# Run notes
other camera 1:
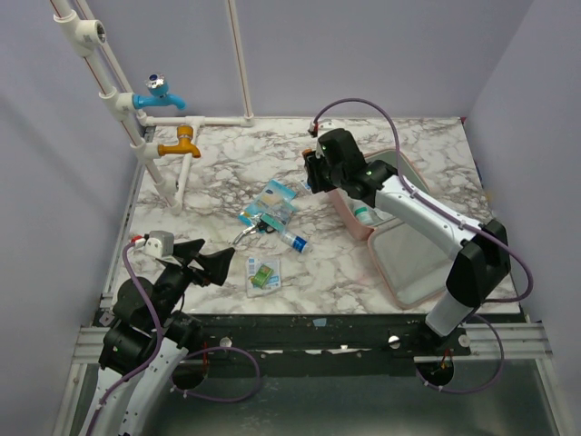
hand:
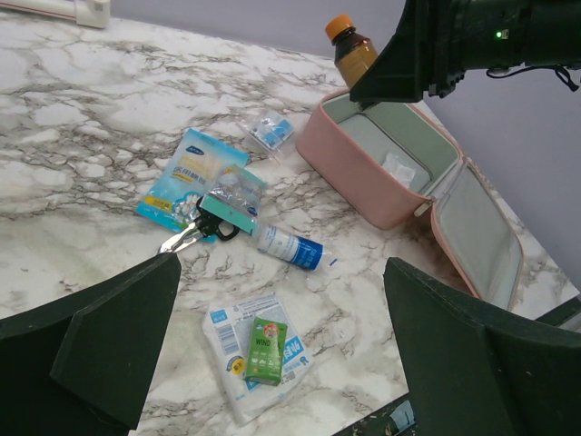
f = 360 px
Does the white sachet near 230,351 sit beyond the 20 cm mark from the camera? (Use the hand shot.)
yes

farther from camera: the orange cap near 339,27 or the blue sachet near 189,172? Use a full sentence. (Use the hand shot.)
Out of the orange cap near 339,27 and the blue sachet near 189,172, the one further from the camera is the blue sachet.

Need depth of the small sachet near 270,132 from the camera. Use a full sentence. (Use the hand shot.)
Relative to the camera, the small sachet near 270,132 sits at a depth of 58.0 cm.

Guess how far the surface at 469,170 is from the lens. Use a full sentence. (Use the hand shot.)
As far as I can tell, the surface at 469,170 is 64.8 cm from the camera.

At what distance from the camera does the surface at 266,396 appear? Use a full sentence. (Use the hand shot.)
From the lens, the surface at 266,396 is about 33.6 cm away.

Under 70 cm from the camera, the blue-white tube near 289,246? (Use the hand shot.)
yes

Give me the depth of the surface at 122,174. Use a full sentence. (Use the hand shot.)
The surface at 122,174 sits 43.0 cm from the camera.

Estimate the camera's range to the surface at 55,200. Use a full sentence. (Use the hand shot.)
The scene depth at the surface at 55,200 is 37.7 cm.

